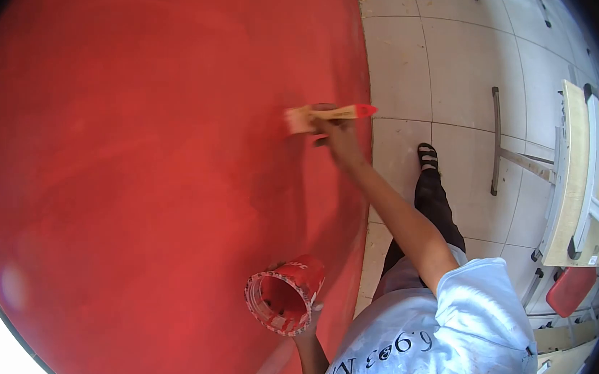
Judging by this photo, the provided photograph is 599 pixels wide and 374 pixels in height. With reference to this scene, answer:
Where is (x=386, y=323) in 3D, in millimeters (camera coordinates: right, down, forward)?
(135, 200, 270)

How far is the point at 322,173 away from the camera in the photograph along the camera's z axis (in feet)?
1.870

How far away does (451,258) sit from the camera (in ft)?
0.914

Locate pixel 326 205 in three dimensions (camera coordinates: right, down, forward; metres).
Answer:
(0.077, 0.052, 0.621)

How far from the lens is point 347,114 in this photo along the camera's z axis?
0.356m

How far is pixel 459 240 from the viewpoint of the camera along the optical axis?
46.2cm

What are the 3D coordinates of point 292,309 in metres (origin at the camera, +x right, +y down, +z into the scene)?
(-0.008, 0.172, 0.280)

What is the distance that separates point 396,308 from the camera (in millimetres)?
290

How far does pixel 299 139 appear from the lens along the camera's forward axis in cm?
44.8

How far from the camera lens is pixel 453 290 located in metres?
0.199

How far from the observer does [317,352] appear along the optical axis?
30.9 centimetres

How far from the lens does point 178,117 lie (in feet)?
0.741
